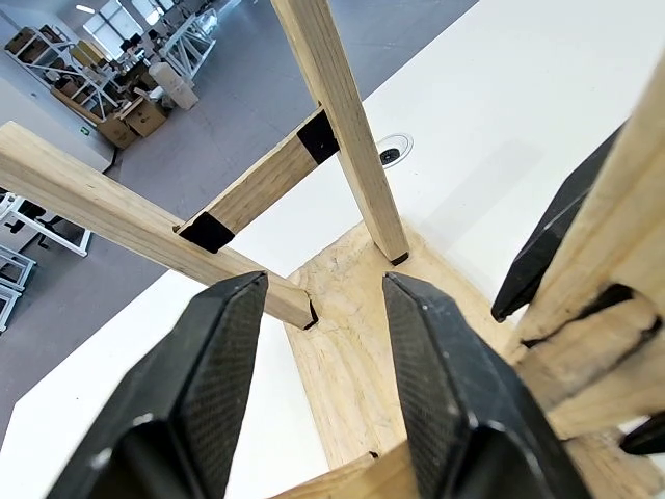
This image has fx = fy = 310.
(1) Please compute the straight-line distance between the surface at (452, 260) and the surface at (315, 365).
Solution: 13.6 cm
(2) How far off is the surface at (460, 336) from whoever took this picture?
Solution: 6.3 cm
(3) Okay, the surface at (510, 159) versus the surface at (434, 68): which one's closer to the camera?
Solution: the surface at (510, 159)
(4) Say which is nearer to the lens: the surface at (356, 168) or the surface at (315, 365).
Solution: the surface at (356, 168)
(5) is the surface at (188, 308) closer than 4 cm to the camera
Solution: no
(6) Measure the straight-line distance from the surface at (356, 168) to the surface at (510, 159).
Solution: 15.9 cm
